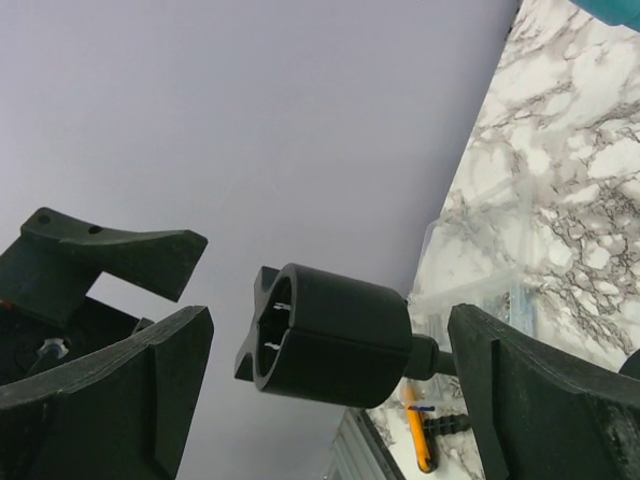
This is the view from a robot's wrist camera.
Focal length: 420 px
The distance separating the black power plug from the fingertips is 0.6 in.
